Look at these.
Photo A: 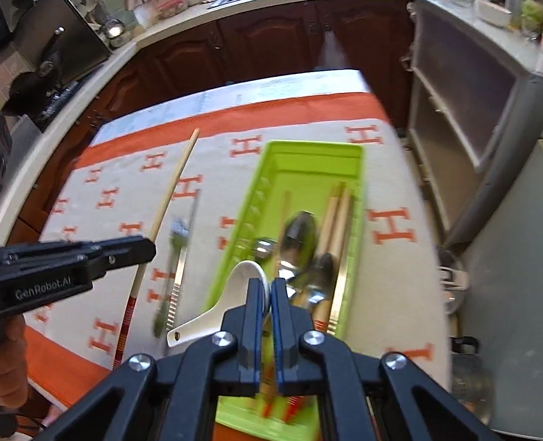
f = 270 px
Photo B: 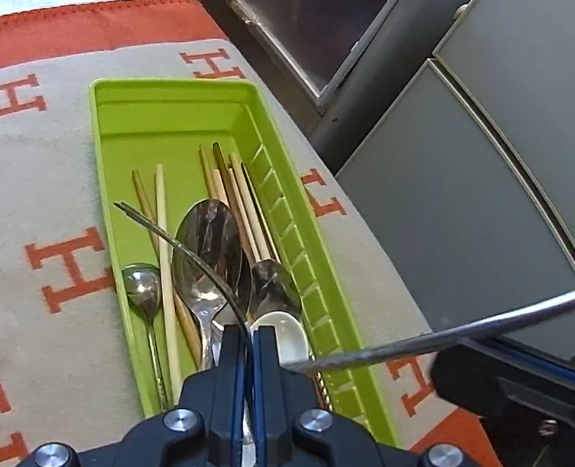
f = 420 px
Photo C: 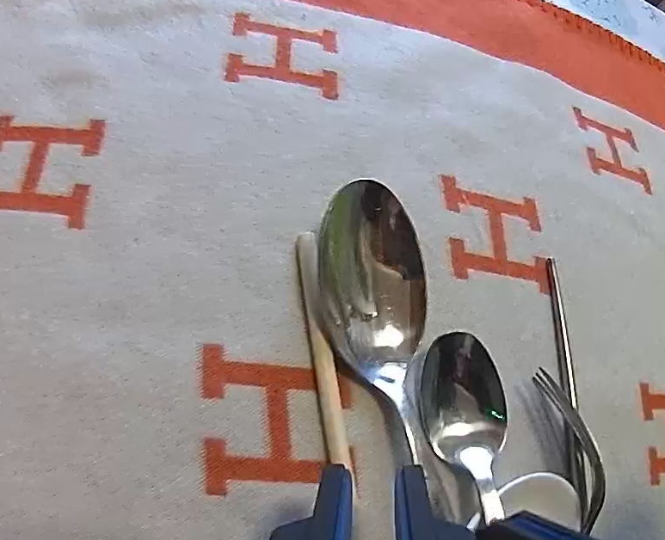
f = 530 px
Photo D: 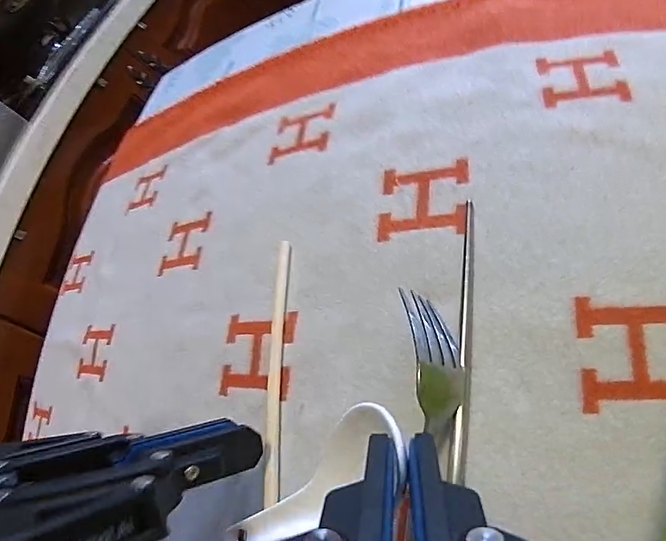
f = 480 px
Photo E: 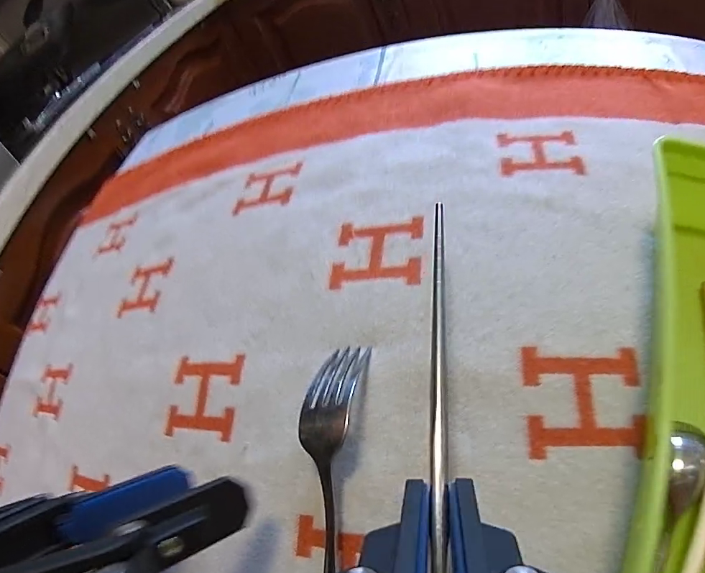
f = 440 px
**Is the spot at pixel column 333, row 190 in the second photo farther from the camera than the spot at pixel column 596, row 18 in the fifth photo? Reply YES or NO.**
NO

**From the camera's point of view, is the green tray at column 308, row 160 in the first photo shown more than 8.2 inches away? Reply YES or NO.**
YES

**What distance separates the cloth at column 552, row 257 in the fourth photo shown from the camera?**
6.9 inches

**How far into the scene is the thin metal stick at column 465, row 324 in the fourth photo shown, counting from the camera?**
7.1 inches

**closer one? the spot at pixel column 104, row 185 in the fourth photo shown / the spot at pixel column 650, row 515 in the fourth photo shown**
The spot at pixel column 650, row 515 in the fourth photo shown

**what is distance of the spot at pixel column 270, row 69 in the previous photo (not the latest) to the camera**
14.9 inches

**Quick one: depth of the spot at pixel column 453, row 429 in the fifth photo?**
6.0 inches

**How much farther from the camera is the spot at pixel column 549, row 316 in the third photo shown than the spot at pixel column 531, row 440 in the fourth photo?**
1.9 inches

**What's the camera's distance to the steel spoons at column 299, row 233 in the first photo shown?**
10.0 inches

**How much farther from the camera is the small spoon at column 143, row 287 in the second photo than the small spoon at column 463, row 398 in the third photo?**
2.4 inches

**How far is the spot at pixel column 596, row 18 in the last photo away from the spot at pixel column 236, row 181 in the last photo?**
30.9 inches

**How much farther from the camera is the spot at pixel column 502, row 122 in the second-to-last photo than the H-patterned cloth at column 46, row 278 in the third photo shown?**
2.7 inches

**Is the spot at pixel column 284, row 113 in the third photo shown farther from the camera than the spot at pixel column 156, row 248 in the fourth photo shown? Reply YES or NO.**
NO

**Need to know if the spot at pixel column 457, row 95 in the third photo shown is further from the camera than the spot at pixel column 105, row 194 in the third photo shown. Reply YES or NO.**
YES

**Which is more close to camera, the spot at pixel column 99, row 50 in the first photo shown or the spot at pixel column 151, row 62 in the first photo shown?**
The spot at pixel column 99, row 50 in the first photo shown

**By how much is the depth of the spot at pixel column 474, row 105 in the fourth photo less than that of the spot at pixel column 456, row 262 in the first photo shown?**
18.6 inches

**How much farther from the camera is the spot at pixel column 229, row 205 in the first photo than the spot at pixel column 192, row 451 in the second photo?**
10.3 inches

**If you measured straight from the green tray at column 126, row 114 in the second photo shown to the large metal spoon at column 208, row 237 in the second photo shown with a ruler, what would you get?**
4.3 inches

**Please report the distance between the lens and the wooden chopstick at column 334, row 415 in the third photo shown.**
6.1 inches

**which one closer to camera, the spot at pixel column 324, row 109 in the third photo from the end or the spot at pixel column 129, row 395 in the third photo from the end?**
The spot at pixel column 129, row 395 in the third photo from the end

